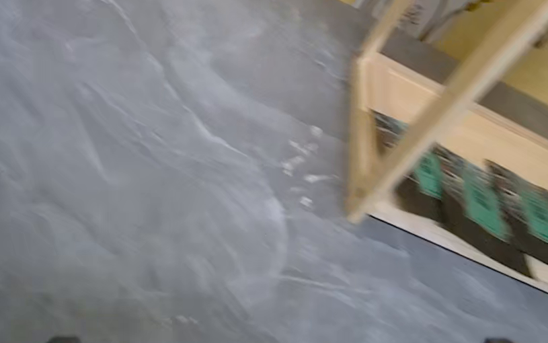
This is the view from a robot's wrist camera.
What's the length of the vector from the shelf post at (474, 72) to point (493, 245)? Answer in inches.
=> 5.9
From where this photo was taken, how far away is point (497, 124)? Answer in inches.
=> 17.9
Point (256, 89) is how far from the camera? Answer in inches.
=> 14.4
Which is farther out, point (383, 323) or the shelf post at (474, 72)?
=> point (383, 323)
For this image, determine the depth of point (209, 294). Answer in inches.
=> 10.1
How far is point (478, 129) from me, looking through this camera? Answer in inches.
=> 17.0
Let me check the distance from point (292, 126) to point (209, 294). Answer in inches.
=> 5.9
